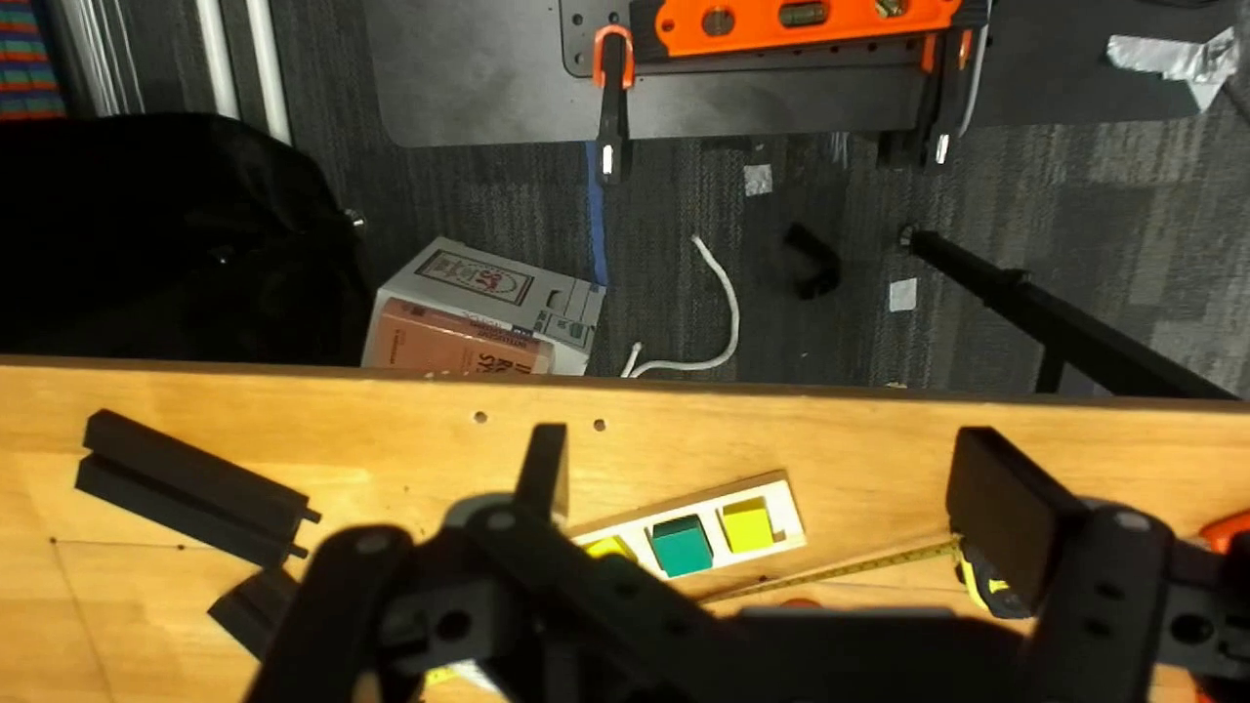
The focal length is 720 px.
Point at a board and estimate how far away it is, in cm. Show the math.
Pixel: (781, 500)
Endpoints: (679, 500), (699, 573)
Apparent size = √((699 - 679)² + (573 - 500)²) = 76 px
Real size ≈ 5.2 cm
Depth = focal length × real size / apparent size = 720 × 5.2 / 76 = 49.3 cm
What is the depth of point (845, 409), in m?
0.456
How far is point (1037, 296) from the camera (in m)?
0.857
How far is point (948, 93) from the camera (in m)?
0.521
